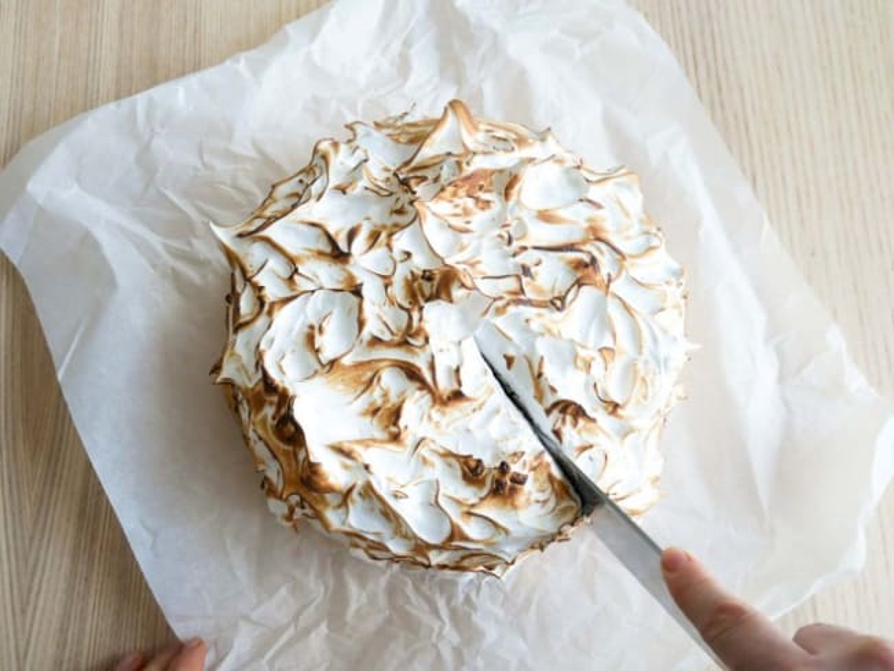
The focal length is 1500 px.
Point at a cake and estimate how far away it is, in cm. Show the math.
Pixel: (411, 352)
Edge pixels: (217, 369), (684, 307)
Span in the image = √((684 − 217)² + (369 − 307)²) = 471 px
Physical span ≈ 22.0 cm
Distance = focal length × physical span / span in the image = 1500 × 22.0 / 471 = 70.1 cm
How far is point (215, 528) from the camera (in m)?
0.766
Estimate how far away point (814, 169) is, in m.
0.816
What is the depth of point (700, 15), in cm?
83.5
